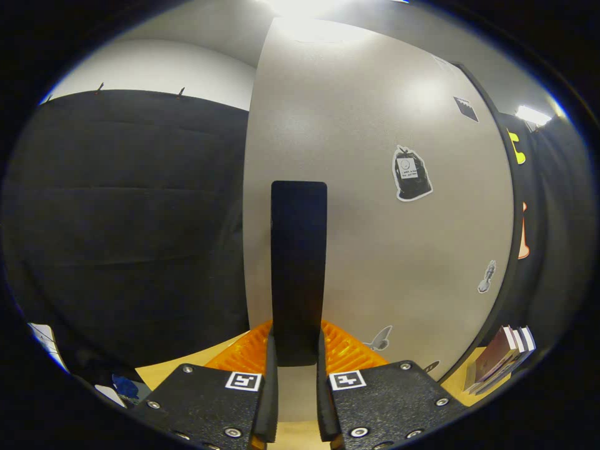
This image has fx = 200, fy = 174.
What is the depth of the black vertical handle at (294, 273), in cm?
12.1
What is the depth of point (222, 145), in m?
1.053
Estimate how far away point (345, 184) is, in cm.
15.6
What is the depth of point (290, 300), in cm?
11.9
